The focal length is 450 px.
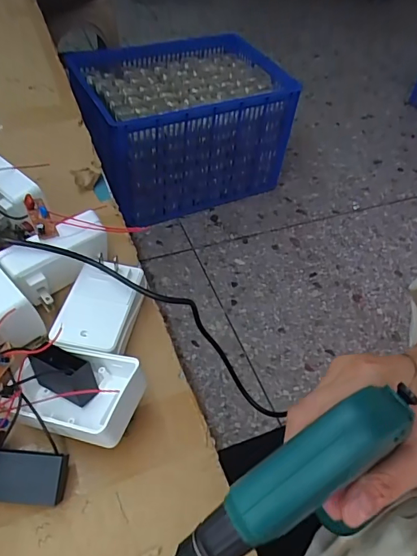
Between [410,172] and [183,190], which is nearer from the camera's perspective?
[183,190]

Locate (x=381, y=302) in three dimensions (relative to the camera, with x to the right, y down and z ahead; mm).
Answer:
(539, 75, 1390)

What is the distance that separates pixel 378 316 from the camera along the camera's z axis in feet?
4.446

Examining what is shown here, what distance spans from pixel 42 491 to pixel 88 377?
0.239ft

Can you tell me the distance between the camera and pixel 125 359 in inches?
11.92

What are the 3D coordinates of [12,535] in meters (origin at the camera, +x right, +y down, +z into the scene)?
(-0.119, 0.156, 0.271)

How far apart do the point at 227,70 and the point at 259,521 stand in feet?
5.274

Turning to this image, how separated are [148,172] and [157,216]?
18.4 cm

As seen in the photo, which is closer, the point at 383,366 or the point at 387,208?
the point at 383,366

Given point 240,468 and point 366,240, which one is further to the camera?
point 366,240

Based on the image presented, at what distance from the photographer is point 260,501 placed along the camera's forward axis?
0.190 meters

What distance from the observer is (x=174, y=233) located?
1.516m

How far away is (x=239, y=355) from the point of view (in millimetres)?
1237

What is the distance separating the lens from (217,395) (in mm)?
1143

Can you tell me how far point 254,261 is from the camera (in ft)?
4.747

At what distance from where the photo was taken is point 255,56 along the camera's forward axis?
5.133 feet

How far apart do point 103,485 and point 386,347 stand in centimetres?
115.6

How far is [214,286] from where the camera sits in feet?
4.531

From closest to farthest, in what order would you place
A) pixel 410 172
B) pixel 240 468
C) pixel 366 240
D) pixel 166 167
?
1. pixel 240 468
2. pixel 166 167
3. pixel 366 240
4. pixel 410 172

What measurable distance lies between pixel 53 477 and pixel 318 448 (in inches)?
6.71

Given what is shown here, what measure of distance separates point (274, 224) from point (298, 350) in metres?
0.500

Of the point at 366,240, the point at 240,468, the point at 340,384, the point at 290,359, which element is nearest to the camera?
the point at 340,384

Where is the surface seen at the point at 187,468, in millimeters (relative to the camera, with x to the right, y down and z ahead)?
(-14, 130, 304)
